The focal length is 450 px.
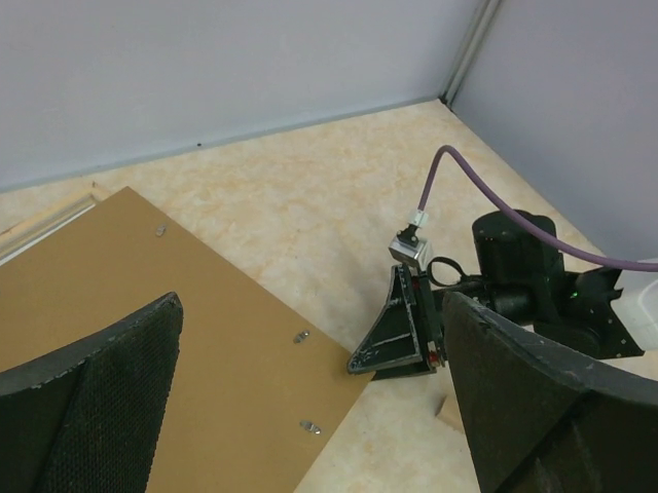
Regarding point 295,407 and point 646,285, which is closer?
point 646,285

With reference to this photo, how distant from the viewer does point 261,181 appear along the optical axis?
0.677 meters

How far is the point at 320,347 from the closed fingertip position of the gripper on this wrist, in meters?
0.376

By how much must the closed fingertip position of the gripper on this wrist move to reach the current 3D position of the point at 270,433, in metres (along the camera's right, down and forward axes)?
(-0.053, 0.169, 0.295)

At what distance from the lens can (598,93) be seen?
2.378 feet

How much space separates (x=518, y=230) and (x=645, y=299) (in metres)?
0.109

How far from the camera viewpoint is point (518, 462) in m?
0.095

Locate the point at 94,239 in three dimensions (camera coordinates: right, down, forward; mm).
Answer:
(-295, -8, 544)

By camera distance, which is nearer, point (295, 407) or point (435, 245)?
point (295, 407)

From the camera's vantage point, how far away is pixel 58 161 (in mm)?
606

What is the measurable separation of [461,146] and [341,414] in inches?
22.24

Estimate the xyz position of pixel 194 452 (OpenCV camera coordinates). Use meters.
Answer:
(-0.129, 0.197, 0.418)

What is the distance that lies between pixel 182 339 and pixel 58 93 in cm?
34.9

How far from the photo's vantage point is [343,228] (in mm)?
650

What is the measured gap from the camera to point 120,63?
1.824 ft

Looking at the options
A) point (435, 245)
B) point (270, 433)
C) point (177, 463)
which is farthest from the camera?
point (435, 245)

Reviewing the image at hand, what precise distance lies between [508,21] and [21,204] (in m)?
0.849

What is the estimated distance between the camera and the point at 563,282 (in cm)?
41.1

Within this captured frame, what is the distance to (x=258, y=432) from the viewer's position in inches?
17.35

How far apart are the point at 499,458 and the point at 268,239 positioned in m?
0.523

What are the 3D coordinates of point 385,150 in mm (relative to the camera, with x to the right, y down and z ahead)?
(98, -169, 785)

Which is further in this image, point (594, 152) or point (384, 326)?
point (594, 152)

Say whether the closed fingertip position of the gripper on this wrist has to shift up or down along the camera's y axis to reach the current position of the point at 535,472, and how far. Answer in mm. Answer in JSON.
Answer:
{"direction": "down", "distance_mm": 26}

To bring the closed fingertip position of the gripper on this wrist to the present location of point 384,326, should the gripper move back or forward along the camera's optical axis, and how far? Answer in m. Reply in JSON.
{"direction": "forward", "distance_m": 0.318}

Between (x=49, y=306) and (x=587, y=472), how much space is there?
547 mm

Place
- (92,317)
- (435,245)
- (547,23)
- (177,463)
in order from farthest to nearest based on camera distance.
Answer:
(547,23)
(435,245)
(92,317)
(177,463)

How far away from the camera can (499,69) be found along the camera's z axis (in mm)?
858
